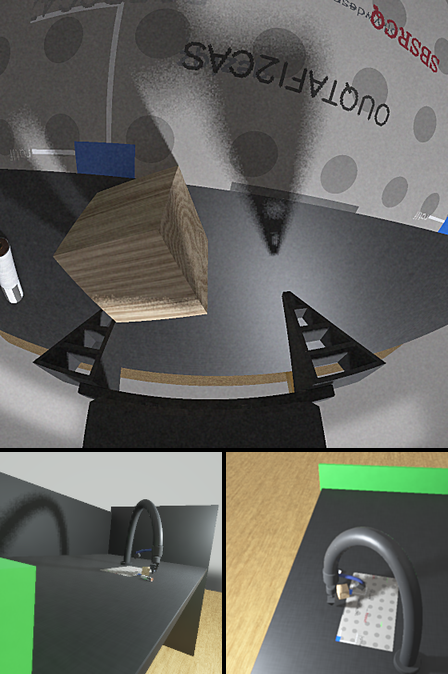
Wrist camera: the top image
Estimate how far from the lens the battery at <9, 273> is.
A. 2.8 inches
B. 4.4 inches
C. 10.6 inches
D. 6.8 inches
B.

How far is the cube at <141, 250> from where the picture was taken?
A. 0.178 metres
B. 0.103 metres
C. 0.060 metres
C.

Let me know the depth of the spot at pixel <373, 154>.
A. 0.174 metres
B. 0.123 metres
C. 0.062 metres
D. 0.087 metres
D.

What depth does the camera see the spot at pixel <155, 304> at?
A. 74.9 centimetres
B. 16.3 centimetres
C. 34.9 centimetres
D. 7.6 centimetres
D.

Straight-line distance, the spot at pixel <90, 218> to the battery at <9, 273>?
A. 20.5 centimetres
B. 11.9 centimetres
B.

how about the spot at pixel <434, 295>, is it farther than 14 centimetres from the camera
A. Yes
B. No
A.

